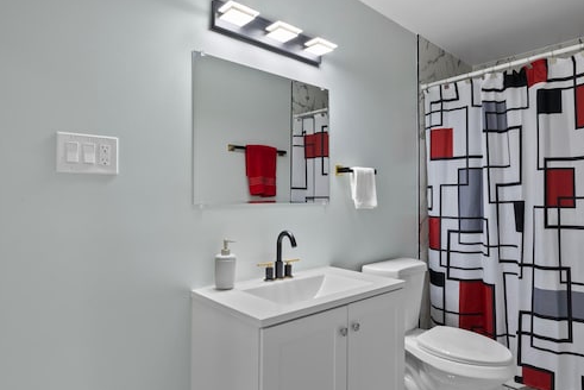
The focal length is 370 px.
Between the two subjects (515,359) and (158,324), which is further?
(515,359)

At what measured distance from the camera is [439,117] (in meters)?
2.53

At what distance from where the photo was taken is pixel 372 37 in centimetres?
227

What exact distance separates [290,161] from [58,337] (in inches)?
44.2

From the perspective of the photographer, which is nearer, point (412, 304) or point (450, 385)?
point (450, 385)

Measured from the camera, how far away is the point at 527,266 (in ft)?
6.93

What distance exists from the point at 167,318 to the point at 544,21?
2745 millimetres

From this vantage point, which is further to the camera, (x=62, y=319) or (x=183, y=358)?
(x=183, y=358)

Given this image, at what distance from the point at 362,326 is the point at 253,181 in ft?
2.53

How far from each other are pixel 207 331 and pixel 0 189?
779 millimetres

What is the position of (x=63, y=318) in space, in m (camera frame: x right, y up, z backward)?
(-0.73, -0.40, -1.25)

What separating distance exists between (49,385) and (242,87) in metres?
1.28

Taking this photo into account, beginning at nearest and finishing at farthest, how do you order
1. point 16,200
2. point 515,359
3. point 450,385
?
1. point 16,200
2. point 450,385
3. point 515,359

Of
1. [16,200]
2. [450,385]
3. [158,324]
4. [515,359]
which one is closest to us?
[16,200]

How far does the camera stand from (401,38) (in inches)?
96.6

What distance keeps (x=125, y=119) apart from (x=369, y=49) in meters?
1.48

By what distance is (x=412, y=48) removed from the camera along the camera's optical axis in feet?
8.30

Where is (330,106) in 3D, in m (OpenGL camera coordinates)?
(0.21, 0.47, -2.02)

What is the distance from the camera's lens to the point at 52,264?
48.8 inches

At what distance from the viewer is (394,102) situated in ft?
7.86

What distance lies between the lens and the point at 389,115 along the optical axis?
7.75ft

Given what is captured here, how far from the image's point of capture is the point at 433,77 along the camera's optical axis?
270 cm

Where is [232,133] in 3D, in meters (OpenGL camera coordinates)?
(-0.25, 0.26, -1.65)
